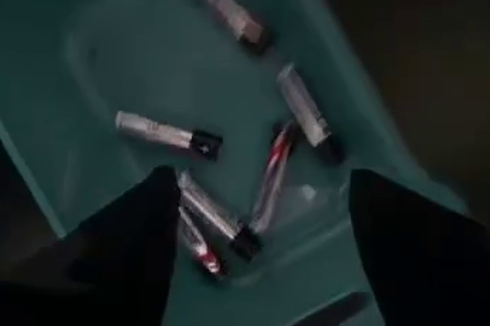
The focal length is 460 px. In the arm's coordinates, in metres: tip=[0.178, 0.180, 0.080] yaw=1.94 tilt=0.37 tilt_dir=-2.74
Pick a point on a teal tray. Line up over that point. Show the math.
Teal tray: at (17, 63)
Where the gripper would land: (247, 161)
Gap right in the image ≈ -0.077 m
Gap up in the image ≈ 0.036 m
Image right, in the arm's axes = (cos(yaw), sin(yaw)) = (cos(1.94), sin(1.94)) = (-0.361, 0.933)
Image up, in the arm's axes = (-sin(yaw), cos(yaw)) = (-0.933, -0.361)
Move = gap right · image right + gap up · image up = -0.077 · (-0.361, 0.933) + 0.036 · (-0.933, -0.361) = (-0.006, -0.085) m
Target = tip + move = (0.178, 0.180) + (-0.006, -0.085) = (0.172, 0.095) m
Length of the move = √((-0.006)² + (-0.085)²) = 0.085 m
Lined up before moving (within 0.02 m)? 0.085 ≥ 0.02, so no
